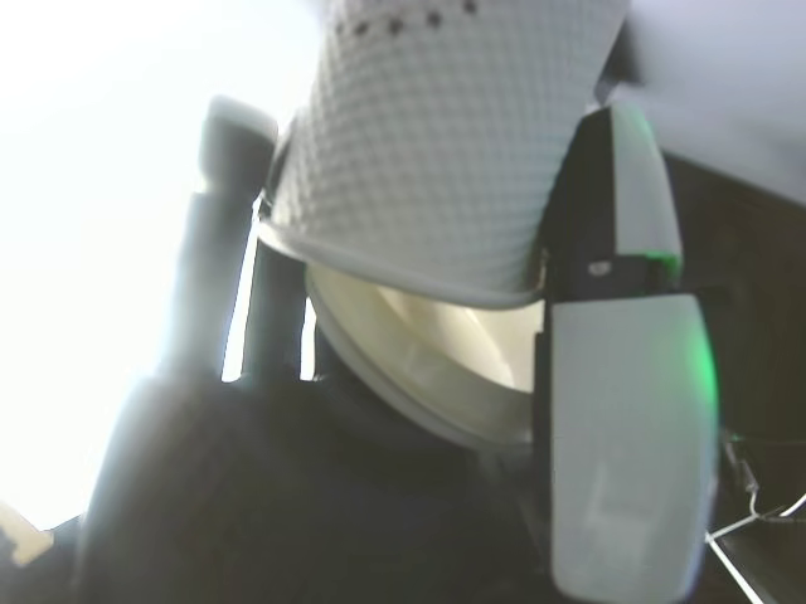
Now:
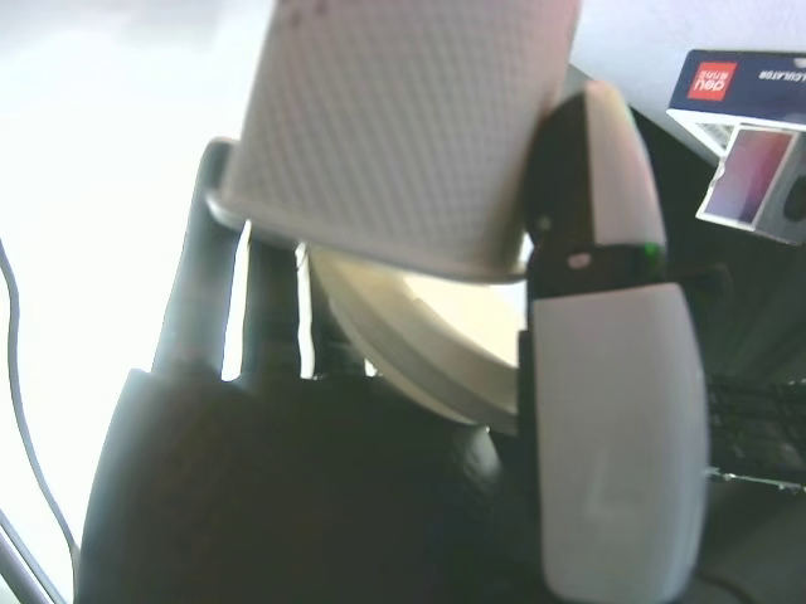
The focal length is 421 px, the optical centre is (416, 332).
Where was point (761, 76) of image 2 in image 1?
out of view
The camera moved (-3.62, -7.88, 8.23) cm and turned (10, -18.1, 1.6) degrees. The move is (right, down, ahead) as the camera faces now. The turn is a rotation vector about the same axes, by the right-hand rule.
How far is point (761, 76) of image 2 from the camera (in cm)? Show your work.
In image 1: out of view, so can't triangulate
Estimated depth ≈ 26.2 cm
